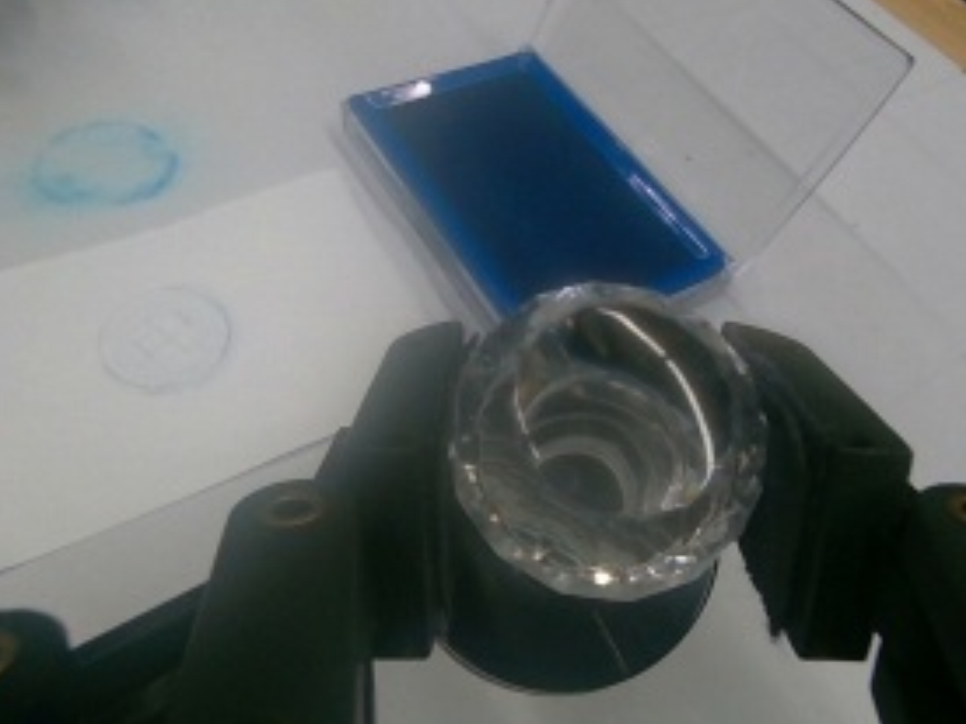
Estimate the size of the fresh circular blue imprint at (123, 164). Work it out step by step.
True size ≈ 4.8 cm
Edges: (36, 164), (176, 164)
Apparent size = 176 − 36 = 140 px
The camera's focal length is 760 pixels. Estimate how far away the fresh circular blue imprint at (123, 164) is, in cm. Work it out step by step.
Depth = focal length × true size / apparent size = 760 × 4.8 / 140 = 26.1 cm
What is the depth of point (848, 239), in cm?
30.4
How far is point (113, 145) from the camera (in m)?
0.279
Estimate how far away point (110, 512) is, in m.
0.204
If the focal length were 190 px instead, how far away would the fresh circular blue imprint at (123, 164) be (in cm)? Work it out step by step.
Depth = focal length × true size / apparent size = 190 × 4.8 / 140 = 6.5 cm
